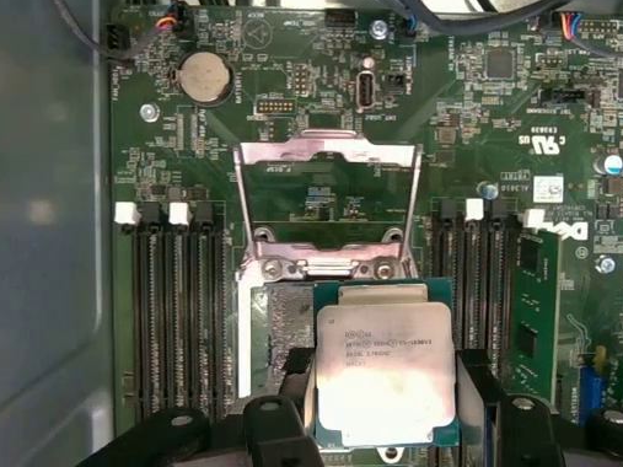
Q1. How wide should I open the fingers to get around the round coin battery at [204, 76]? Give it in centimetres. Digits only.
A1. 2.3

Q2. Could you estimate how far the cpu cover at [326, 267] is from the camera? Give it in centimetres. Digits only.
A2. 19.7

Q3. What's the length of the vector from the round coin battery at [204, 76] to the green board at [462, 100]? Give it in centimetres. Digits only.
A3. 10.7

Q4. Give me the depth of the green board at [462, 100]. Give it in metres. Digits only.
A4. 0.207

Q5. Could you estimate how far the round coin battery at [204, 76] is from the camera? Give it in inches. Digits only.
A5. 7.7

